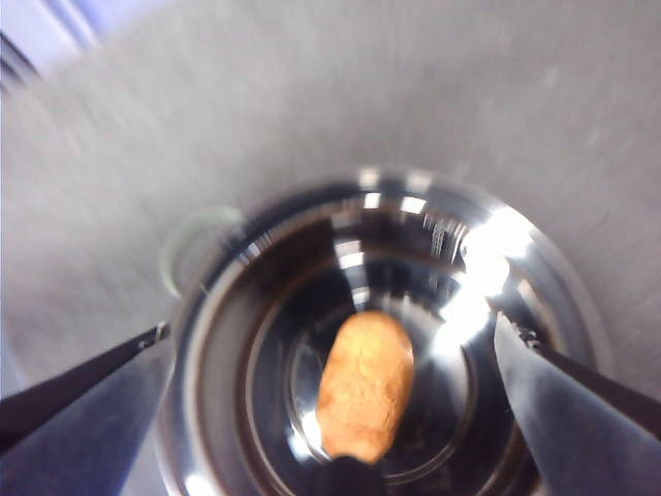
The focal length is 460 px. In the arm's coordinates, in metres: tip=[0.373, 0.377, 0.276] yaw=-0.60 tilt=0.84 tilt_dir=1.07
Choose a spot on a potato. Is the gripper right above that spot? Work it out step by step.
Potato: at (368, 372)
Going straight down, the gripper lands at: (362, 408)
Gap right in the picture: about 0.004 m
Gap up in the picture: about 0.019 m
Picture right, in the arm's axes = (cos(yaw), sin(yaw)) = (cos(-0.60), sin(-0.60)) = (0.825, -0.565)
Picture up, in the arm's axes = (-sin(yaw), cos(yaw)) = (0.565, 0.825)
Move = gap right * picture right + gap up * picture up = 0.004 * (0.825, -0.565) + 0.019 * (0.565, 0.825) = (0.014, 0.013) m
New position = tip + move = (0.373, 0.377) + (0.014, 0.013) = (0.387, 0.390) m
Distance to move = sqrt(0.014^2 + 0.013^2) = 0.019 m
Lined up (within 0.02 m)? 0.019 < 0.02, so yes
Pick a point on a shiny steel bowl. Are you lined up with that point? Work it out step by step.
Shiny steel bowl: at (423, 250)
Going straight down, the gripper lands at: (362, 408)
Gap right in the picture: about 0.044 m
Gap up in the picture: about 0.106 m
Picture right, in the arm's axes = (cos(yaw), sin(yaw)) = (cos(-0.60), sin(-0.60)) = (0.825, -0.565)
Picture up, in the arm's axes = (-sin(yaw), cos(yaw)) = (0.565, 0.825)
Move = gap right * picture right + gap up * picture up = 0.044 * (0.825, -0.565) + 0.106 * (0.565, 0.825) = (0.096, 0.063) m
New position = tip + move = (0.373, 0.377) + (0.096, 0.063) = (0.469, 0.440) m
Distance to move = sqrt(0.096^2 + 0.063^2) = 0.115 m
Lined up (within 0.02 m)? 0.115 >= 0.02, so no
